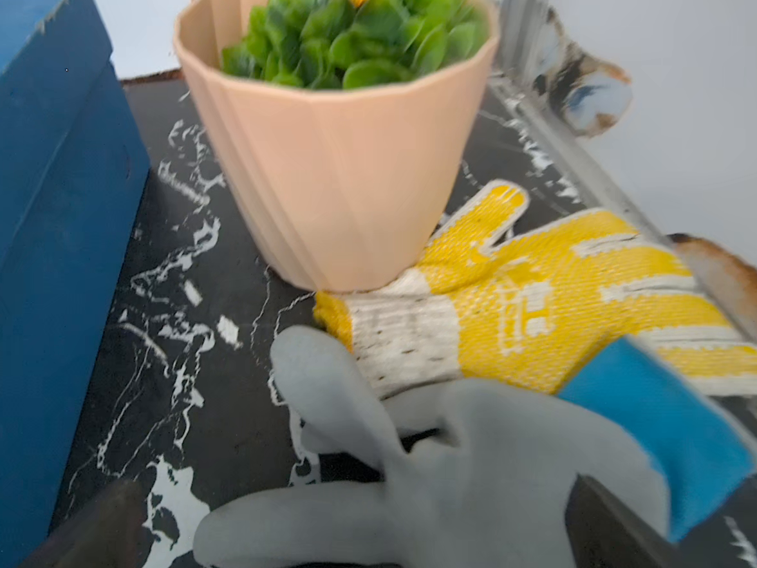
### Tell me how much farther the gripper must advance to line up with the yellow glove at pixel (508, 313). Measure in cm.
11.4cm.

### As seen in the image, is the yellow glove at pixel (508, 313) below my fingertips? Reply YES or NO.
NO.

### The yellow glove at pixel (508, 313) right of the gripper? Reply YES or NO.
YES.

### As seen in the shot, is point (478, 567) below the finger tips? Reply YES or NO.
YES.

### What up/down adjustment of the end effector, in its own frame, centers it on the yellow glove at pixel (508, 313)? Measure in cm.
3.1cm down.

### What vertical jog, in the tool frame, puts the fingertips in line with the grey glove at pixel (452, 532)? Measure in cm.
5.5cm down.

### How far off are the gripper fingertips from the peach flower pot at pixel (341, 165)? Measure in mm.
103mm.

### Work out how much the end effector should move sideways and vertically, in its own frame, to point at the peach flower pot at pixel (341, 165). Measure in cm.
0.7cm left, 4.4cm up.

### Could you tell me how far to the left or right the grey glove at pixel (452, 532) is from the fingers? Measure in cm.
3.2cm right.

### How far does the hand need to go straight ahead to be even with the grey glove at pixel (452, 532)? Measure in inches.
1.1in.

